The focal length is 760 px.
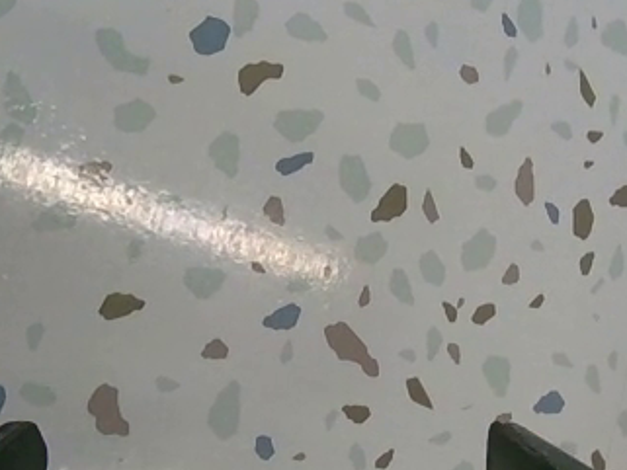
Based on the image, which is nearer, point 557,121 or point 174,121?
point 174,121

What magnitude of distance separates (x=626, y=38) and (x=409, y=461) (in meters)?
0.23

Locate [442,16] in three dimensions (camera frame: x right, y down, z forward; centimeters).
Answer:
(5.3, -8.9, 32.3)

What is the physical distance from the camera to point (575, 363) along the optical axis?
361 millimetres

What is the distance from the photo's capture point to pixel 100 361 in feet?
0.82

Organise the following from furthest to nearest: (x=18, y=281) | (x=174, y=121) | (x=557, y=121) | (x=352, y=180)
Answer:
(x=557, y=121) → (x=352, y=180) → (x=174, y=121) → (x=18, y=281)

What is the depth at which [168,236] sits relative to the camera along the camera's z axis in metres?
0.26

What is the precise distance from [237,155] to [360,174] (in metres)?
0.05

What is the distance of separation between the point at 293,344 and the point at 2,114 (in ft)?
0.42

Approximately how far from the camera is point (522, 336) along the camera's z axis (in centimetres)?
34.4

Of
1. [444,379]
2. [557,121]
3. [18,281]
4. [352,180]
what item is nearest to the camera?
[18,281]

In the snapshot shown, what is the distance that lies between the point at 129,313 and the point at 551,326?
0.653 feet

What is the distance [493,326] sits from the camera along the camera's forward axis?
33.6cm

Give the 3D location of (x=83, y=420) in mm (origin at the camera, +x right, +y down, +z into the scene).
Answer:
(-77, 62, 247)

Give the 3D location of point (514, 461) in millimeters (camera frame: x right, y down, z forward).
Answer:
(34, 38, 126)

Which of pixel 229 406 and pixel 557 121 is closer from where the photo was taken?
pixel 229 406

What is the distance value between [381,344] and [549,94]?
142mm

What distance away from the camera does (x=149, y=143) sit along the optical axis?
26.1 cm

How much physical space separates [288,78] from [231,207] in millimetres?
53

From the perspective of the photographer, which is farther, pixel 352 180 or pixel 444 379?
pixel 444 379

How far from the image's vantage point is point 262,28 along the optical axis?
28.3 cm

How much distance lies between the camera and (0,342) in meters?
0.23

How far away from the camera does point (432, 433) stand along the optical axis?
318 mm
